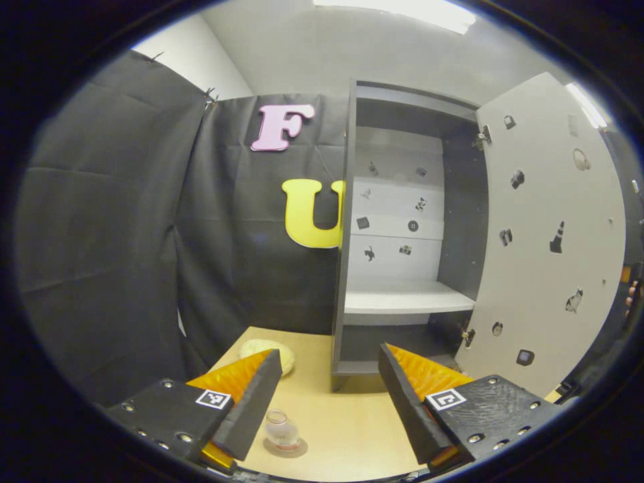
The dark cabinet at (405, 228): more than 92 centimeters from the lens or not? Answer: No.
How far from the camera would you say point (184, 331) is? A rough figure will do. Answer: ~81 centimeters.
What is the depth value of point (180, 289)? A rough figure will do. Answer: ~79 centimeters.
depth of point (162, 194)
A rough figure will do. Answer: ~70 centimeters.
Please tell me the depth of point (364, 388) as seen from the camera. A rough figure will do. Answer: ~52 centimeters.
